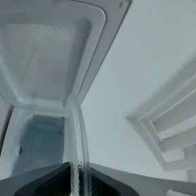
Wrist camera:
Prompt: Say the depth of the spot at (x=105, y=135). Report lengths in millimetres. Digits only.
Response: 781

Prompt: Compute the depth of the spot at (x=162, y=80) in camera coordinates. Report lengths in millimetres. Digits only.
Response: 637

Prompt: How much farther off is the spot at (x=160, y=58) than the spot at (x=58, y=55), in millimetres? Digits only.
Response: 327

Prompt: Let me know the depth of the spot at (x=134, y=29). Report lengths in millimetres. Digits only.
Response: 386

